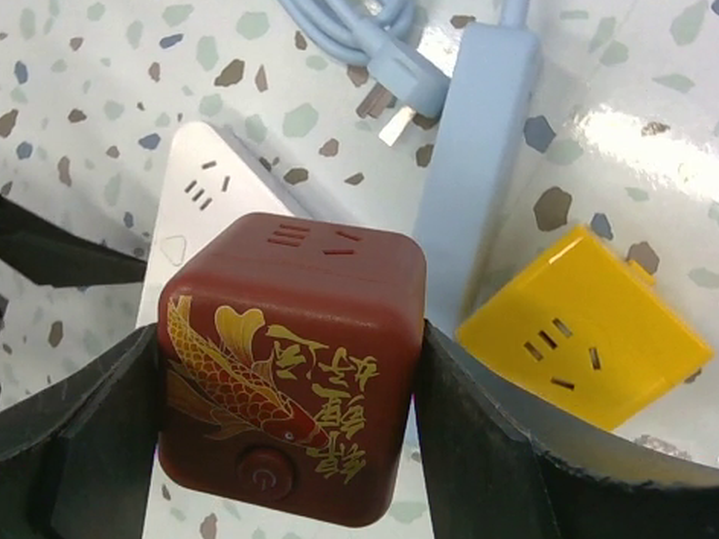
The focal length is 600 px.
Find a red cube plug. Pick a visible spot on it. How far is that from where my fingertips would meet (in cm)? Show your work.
Where the fingertips would meet: pixel (288, 341), depth ≈ 14.9 cm
Red cube plug: pixel (290, 369), depth ≈ 12.3 cm
Ahead = object depth - fingertip depth = 12.3 - 14.9 = -2.6 cm
Right of the fingertips ≈ 0.1 cm
Down from the fingertips ≈ 0.2 cm
Total distance = sqrt(ahead^2 + right^2 + down^2) = sqrt((-2.6)^2 + 0.1^2 + 0.2^2) = 2.6 cm
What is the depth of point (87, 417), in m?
0.09
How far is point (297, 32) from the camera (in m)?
0.30
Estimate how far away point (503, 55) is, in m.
0.22
